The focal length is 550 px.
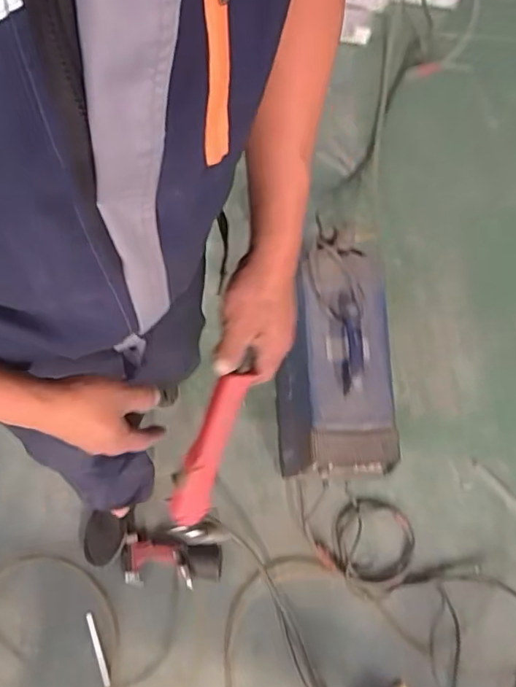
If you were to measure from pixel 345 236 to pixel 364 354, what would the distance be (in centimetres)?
26.0

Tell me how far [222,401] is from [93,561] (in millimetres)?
899

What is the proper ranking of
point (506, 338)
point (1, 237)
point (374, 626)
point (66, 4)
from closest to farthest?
point (66, 4)
point (1, 237)
point (374, 626)
point (506, 338)

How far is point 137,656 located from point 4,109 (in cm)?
131.9

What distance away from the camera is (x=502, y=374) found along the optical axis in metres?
1.532

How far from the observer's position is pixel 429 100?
5.541ft

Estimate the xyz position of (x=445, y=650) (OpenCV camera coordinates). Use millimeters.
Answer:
(427, 729, 1309)

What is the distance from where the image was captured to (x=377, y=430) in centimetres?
114.9

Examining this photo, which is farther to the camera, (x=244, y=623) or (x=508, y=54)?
(x=508, y=54)

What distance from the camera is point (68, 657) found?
1.202 metres

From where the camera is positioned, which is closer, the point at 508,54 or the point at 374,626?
the point at 374,626

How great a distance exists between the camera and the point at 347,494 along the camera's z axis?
4.532 ft

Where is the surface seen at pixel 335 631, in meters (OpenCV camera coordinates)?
(0.175, 0.694, 1.298)

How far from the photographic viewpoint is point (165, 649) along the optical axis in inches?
48.76

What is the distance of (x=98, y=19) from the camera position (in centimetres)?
20.7

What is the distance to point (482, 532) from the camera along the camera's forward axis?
1.405 m

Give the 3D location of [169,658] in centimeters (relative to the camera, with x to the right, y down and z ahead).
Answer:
(-21.3, 75.2, 123.1)

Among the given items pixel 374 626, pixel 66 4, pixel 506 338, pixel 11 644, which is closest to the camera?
pixel 66 4

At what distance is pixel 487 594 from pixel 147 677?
0.827 m

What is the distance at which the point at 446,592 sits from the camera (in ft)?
4.451

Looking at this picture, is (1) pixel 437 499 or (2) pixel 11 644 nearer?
(2) pixel 11 644

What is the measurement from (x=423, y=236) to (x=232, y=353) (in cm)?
119.1

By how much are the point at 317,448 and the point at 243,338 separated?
64.9 cm
